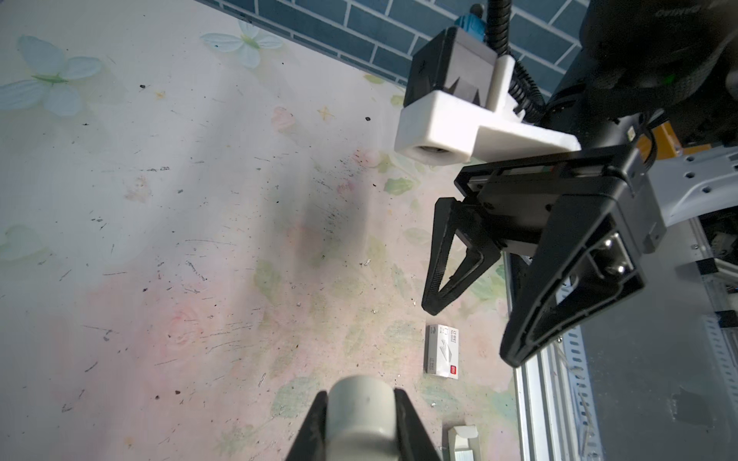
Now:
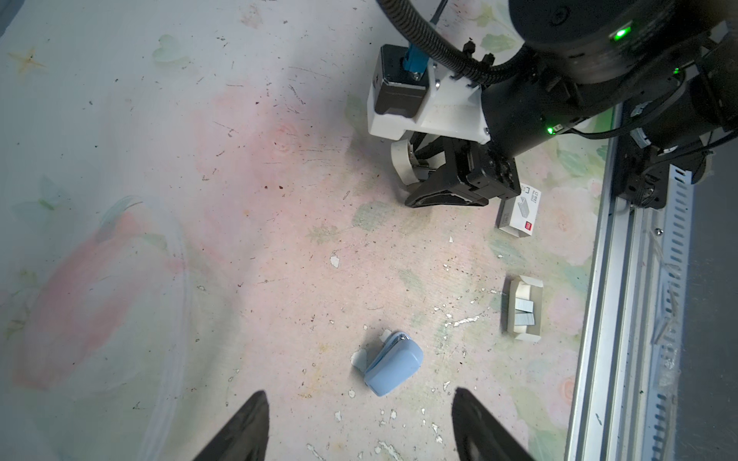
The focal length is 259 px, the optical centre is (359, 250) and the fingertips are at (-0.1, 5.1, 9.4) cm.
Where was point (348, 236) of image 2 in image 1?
[267, 432]
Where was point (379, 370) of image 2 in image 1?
out of view
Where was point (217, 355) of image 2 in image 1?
out of view
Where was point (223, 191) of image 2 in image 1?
[94, 420]
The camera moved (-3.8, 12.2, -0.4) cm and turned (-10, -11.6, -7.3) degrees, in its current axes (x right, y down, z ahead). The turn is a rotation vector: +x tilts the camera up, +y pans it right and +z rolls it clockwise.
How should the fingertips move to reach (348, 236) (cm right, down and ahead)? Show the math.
In image 1: (267, 432)
Lens distortion: small, but non-square pixels can throw off triangulation
Depth ~ 28.8 cm
Right of the camera = (x - centre x) * depth / focal length = (348 - 359) * 28.8 / 259 = -1.2 cm
Down from the camera = (y - centre y) * depth / focal length = (236 - 250) * 28.8 / 259 = -1.6 cm
From the fingertips = (right, down, depth) - fingertips = (-1.2, -1.6, 28.8) - (-0.1, 5.1, 9.4) = (-1.1, -6.7, 19.4) cm
Between the fingers? no
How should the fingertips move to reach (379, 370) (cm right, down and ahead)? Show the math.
In image 1: out of view, so can't triangulate
Depth ~ 24.2 cm
Right of the camera ~ 1.9 cm
Down from the camera ~ 10.5 cm
From the fingertips = (right, down, depth) - fingertips = (1.9, 10.5, 24.2) - (-0.1, 5.1, 9.4) = (2.0, 5.4, 14.8) cm
Between the fingers? no
